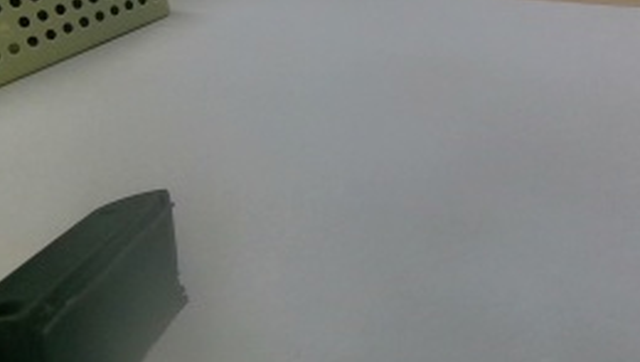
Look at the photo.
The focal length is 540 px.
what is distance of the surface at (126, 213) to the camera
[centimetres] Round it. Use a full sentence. From the lens, the surface at (126, 213) is about 8 cm away.
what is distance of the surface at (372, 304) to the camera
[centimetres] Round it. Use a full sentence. From the lens, the surface at (372, 304) is about 19 cm away.
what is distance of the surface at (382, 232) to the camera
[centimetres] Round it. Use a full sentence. From the lens, the surface at (382, 232) is about 22 cm away.
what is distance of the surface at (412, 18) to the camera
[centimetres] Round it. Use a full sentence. From the lens, the surface at (412, 18) is about 42 cm away.
